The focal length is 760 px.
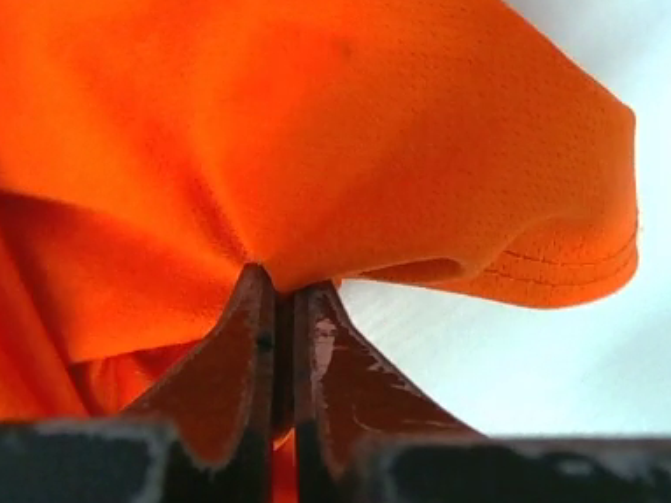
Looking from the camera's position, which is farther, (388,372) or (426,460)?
(388,372)

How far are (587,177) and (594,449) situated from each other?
4.79 inches

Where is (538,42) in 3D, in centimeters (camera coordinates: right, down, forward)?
(3.9, -4.0, 14.5)

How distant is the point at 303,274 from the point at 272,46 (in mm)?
44

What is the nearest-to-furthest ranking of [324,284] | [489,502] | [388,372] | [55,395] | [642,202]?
[489,502]
[388,372]
[324,284]
[55,395]
[642,202]

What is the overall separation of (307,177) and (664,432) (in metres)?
0.130

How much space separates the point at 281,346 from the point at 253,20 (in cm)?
6.8

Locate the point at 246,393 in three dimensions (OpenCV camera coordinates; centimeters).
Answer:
(-1.0, 1.6, 8.7)

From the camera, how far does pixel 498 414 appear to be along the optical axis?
0.660ft

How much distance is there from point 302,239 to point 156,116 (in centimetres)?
4.0

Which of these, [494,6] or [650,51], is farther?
[650,51]

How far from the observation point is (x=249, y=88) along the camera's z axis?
142 millimetres

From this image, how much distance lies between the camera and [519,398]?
20.0cm

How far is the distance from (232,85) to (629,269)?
99mm

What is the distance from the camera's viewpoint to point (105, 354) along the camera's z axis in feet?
0.541

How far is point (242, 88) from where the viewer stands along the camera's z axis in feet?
0.468

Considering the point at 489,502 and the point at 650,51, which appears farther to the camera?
the point at 650,51

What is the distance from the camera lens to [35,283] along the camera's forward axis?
16.4cm

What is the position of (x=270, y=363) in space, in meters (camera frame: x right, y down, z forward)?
(-0.008, 0.014, 0.098)

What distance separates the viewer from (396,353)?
0.193 metres

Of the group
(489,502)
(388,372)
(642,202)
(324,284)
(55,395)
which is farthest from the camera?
(642,202)

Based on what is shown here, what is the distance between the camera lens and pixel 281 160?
0.139 metres

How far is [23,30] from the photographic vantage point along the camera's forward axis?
145mm
